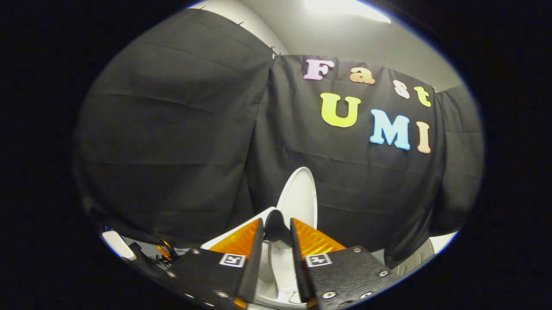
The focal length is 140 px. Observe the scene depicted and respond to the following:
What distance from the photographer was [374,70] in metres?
0.905

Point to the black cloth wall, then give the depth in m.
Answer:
(173, 142), 0.582 m

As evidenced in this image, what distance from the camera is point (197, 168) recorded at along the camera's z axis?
28.58 inches

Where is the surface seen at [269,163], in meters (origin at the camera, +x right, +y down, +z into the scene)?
(-0.083, 0.028, 1.084)

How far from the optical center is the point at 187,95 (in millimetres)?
588

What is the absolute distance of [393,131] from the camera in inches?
32.79

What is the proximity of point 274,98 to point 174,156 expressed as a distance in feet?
3.004

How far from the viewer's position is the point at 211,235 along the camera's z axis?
78.6 centimetres

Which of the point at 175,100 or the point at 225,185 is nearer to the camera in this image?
the point at 175,100

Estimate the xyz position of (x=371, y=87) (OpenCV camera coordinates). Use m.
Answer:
(0.844, -0.776, 0.921)

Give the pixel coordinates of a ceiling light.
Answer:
[345,8]

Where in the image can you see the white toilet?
(280,275)

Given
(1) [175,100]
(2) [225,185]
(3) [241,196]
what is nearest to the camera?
(1) [175,100]

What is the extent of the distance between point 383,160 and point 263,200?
3.343 ft

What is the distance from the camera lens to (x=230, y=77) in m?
0.804

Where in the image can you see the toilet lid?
(299, 196)

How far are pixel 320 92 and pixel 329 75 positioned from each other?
279 mm

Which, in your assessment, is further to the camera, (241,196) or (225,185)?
(241,196)

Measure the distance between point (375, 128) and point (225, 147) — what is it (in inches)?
44.17

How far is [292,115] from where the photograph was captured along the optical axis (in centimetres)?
109.3

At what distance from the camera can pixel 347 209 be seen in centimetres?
92.7
